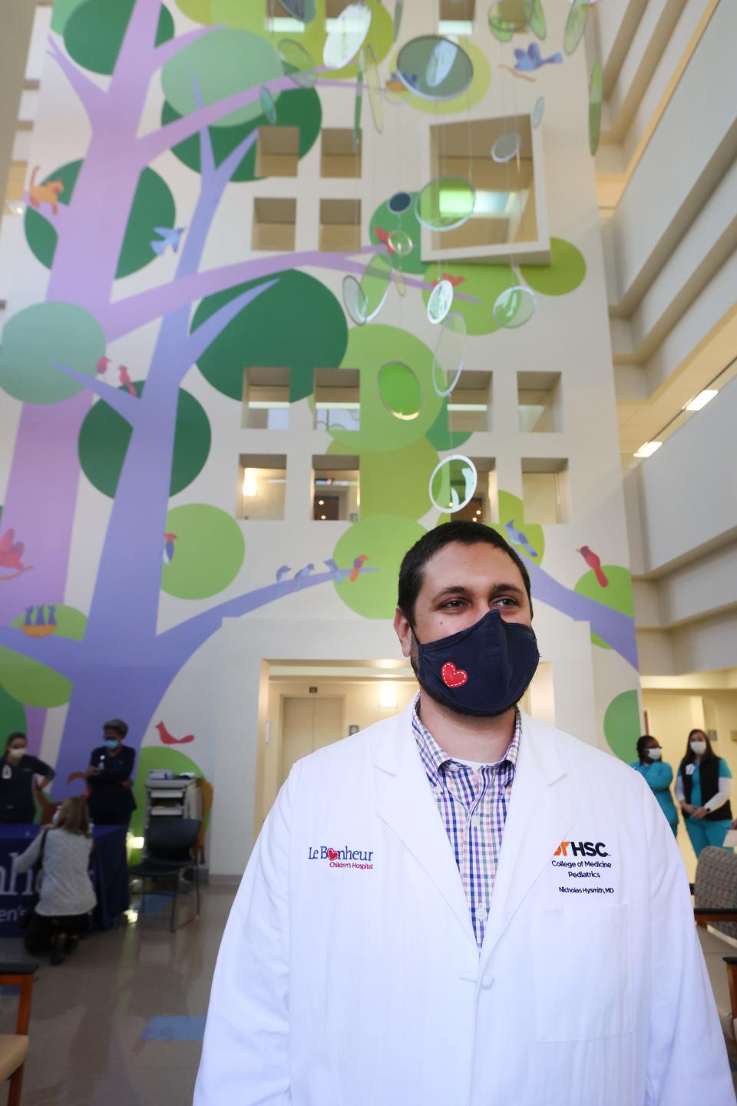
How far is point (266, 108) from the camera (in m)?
6.551
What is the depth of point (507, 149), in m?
6.465
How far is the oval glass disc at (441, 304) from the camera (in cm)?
618.0
